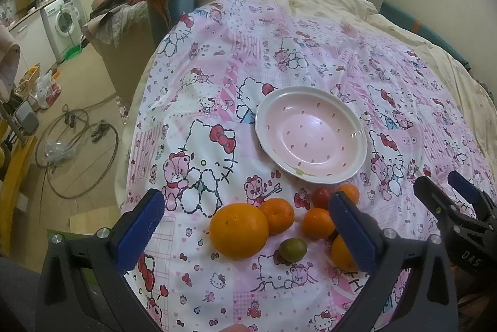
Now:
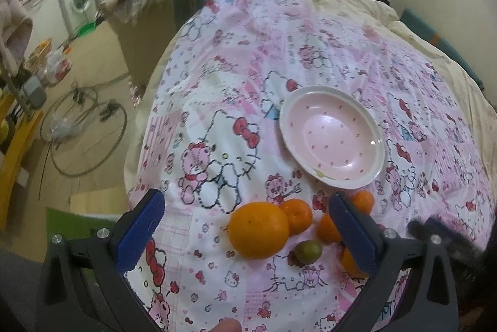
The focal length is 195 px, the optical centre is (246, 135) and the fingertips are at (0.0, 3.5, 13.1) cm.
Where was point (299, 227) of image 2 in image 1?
[280, 225]
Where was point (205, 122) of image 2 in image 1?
[184, 133]
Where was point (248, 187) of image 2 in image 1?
[227, 191]
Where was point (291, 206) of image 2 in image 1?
[271, 205]
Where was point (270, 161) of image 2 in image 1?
[248, 163]
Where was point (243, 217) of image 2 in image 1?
[221, 219]
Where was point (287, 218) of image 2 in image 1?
[266, 217]
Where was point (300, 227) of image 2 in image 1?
[281, 225]
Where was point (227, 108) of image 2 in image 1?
[203, 117]
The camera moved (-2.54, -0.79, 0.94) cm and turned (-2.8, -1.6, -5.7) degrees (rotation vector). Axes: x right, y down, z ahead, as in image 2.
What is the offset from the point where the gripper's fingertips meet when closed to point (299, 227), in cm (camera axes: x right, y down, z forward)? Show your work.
Match in image 1: (280, 225)
Lens distortion: too large to triangulate
Depth by eye ≈ 20.1 cm
Right of the camera ≈ 6.2 cm
Down from the camera ≈ 10.5 cm
Offset = (right, down, depth) - fingertips = (6.2, 10.5, 20.1) - (0.0, 3.5, 13.1) = (6.2, 7.0, 7.0) cm
Between the fingers? no
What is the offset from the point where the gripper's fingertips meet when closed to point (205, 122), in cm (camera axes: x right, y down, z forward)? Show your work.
Match in image 1: (184, 133)
Lens distortion: too large to triangulate
Depth by eye ≈ 27.3 cm
Right of the camera = (x - centre x) * depth / focal length = (205 - 246) * 27.3 / 195 = -5.7 cm
Down from the camera = (y - centre y) * depth / focal length = (122 - 135) * 27.3 / 195 = -1.8 cm
Offset = (right, down, depth) - fingertips = (-5.7, -1.8, 27.3) - (0.0, 3.5, 13.1) = (-5.7, -5.3, 14.2) cm
Between the fingers? no
